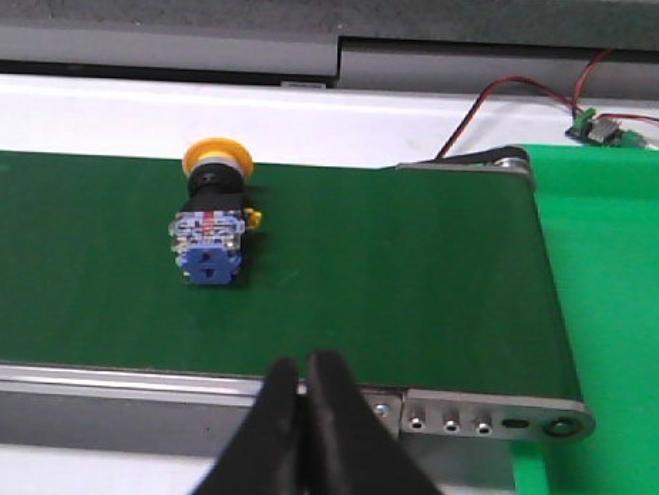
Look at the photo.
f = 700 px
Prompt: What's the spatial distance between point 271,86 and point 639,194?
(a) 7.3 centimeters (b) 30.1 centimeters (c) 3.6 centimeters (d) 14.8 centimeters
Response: (b)

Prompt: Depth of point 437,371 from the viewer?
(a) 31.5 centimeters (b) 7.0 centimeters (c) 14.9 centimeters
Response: (a)

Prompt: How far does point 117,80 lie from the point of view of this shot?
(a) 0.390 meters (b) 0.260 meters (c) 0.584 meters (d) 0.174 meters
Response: (c)

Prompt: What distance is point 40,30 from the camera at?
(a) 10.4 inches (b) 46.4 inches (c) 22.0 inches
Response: (c)

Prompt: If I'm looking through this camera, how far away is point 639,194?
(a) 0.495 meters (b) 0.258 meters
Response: (a)

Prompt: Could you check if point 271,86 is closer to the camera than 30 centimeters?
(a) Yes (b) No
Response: (b)

